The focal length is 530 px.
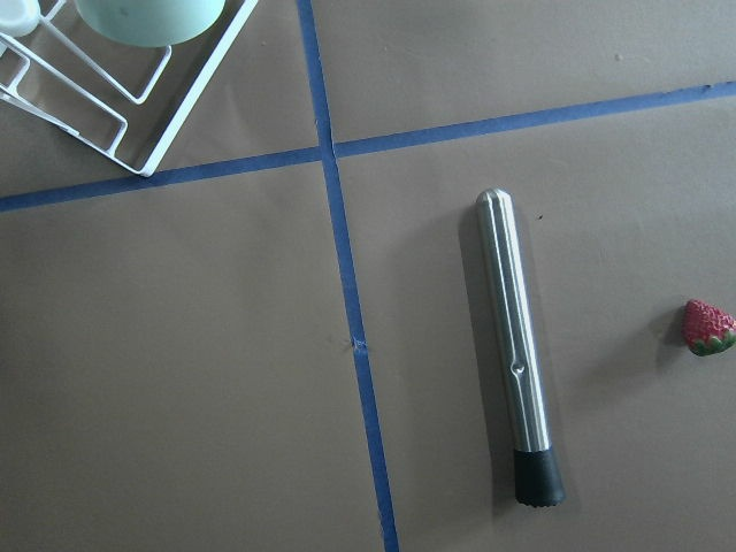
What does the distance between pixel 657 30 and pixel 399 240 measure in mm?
228

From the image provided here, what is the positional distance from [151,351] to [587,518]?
0.319 metres

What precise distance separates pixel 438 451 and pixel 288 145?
0.761 feet

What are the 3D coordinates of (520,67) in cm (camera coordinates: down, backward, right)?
(-14.4, -36.3, 10.3)

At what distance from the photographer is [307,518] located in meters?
0.364

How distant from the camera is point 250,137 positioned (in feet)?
1.187

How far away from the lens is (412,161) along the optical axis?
36.3cm

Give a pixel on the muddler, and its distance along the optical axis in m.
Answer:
(518, 358), 0.348 m

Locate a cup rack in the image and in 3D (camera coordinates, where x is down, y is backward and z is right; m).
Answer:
(115,102), at (-0.118, -0.358, -0.169)

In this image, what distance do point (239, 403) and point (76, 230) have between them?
0.527 feet

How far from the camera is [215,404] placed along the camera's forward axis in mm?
363

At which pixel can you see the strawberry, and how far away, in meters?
[708,328], 0.341 meters

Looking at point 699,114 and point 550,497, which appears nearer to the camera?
point 550,497

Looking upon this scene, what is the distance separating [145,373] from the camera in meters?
0.362

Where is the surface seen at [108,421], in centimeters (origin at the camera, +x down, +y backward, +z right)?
(9.6, -36.2, -17.6)

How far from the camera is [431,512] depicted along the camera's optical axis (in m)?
0.365

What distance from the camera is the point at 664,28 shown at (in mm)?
364

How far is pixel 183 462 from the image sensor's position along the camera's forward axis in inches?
14.28
